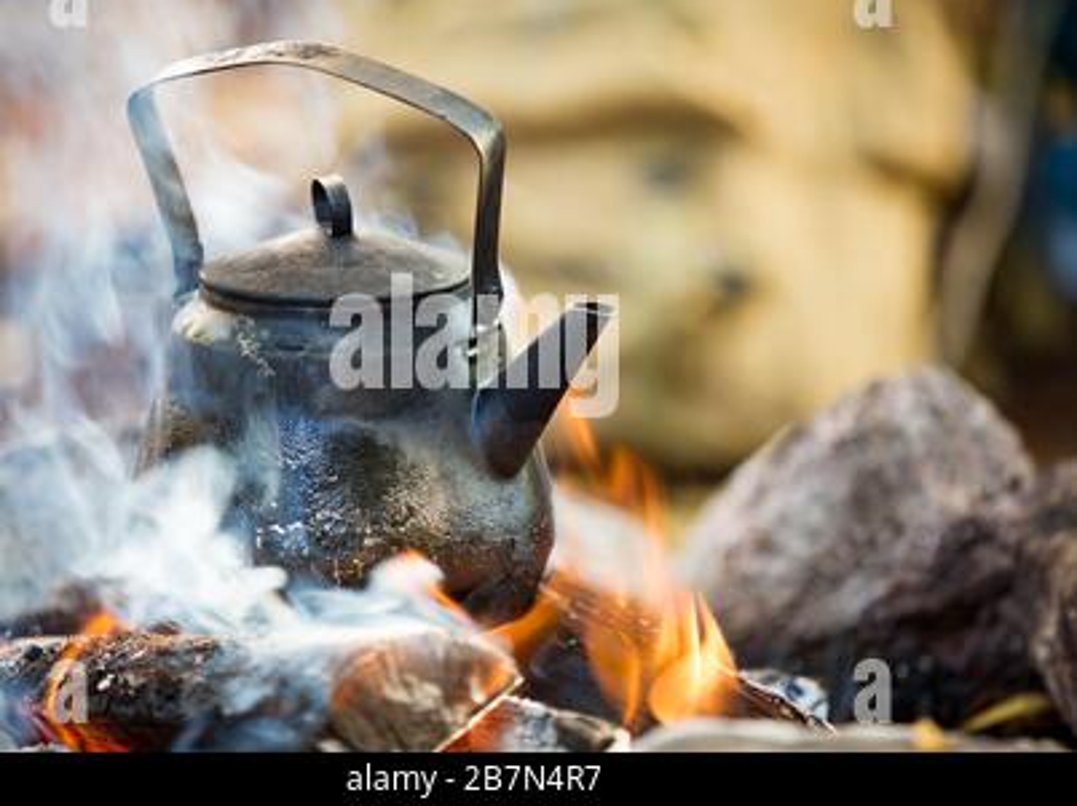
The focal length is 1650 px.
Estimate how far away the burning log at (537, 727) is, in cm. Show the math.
Opposite edges: (453, 740), (630, 740)
Physical size ~ 20.5 cm
Apparent size = 630 - 453 = 177 px
Distance from the camera = focal length * physical size / apparent size = 1650 * 20.5 / 177 = 191.1 cm
